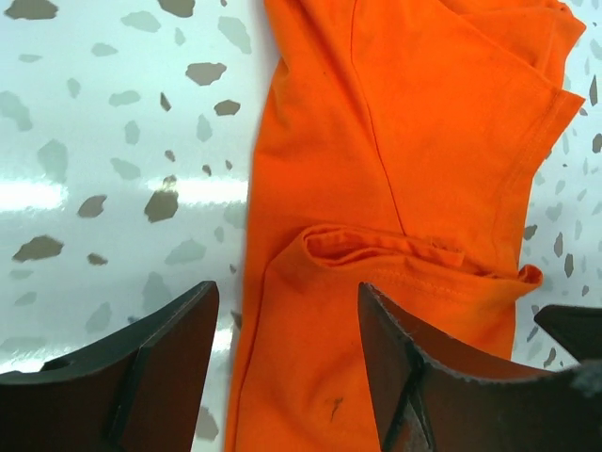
What's the distance to the spot at (71, 275) from the camera position? 17.2 cm
how far away is the spot at (261, 17) from the spot at (140, 154) 10.1 cm
What is the distance between the camera and the spot at (325, 299)? 20.9 cm
the spot at (261, 17) vs the spot at (443, 185), which is further away the spot at (443, 185)
Assess if the spot at (411, 232) is at a larger distance from the camera than the spot at (140, 154). Write 1 for yes and 0 for no. 1
What distance is the spot at (10, 206) from the camera at? 16.2 cm
